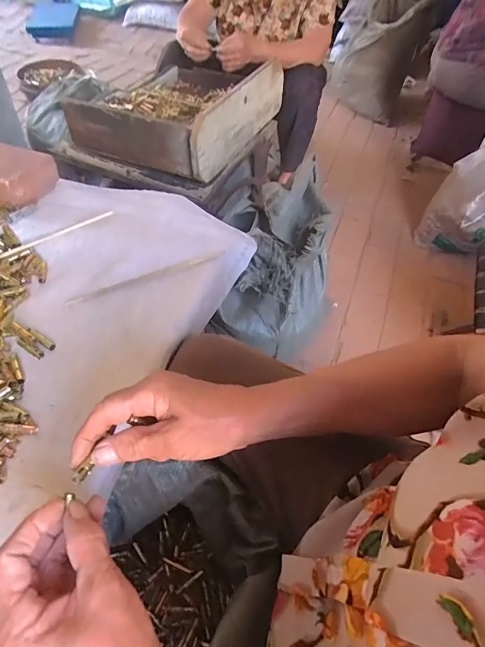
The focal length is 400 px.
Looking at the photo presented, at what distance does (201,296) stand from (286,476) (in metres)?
0.243

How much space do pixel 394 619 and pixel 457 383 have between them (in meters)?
0.197

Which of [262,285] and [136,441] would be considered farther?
[262,285]

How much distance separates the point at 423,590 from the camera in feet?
0.601

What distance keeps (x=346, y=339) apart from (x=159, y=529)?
887 millimetres

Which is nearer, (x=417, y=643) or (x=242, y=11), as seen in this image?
(x=417, y=643)

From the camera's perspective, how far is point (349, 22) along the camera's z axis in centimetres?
223.9

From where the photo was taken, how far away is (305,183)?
78.4 cm

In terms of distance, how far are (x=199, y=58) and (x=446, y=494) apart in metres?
1.293

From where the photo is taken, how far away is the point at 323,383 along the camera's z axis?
0.330 meters

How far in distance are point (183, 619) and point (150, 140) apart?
90.8 cm

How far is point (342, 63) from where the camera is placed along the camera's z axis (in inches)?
80.68

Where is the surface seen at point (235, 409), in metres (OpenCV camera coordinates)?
(-0.005, 0.064, 0.295)

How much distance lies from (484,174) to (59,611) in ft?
4.956

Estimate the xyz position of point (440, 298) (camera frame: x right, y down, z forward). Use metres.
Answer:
(0.661, -0.083, 1.335)

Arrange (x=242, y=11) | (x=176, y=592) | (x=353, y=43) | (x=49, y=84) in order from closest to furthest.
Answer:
(x=176, y=592) < (x=242, y=11) < (x=49, y=84) < (x=353, y=43)

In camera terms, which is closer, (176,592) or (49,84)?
(176,592)

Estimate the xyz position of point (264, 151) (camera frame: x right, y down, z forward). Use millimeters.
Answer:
(71, -546, 1270)

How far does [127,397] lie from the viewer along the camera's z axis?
291 millimetres

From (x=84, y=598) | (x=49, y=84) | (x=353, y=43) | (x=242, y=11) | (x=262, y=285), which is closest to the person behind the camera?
(x=84, y=598)

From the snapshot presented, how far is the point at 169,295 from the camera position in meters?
0.502

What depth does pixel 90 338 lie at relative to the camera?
46.3 centimetres

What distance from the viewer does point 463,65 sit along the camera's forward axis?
148.4 centimetres
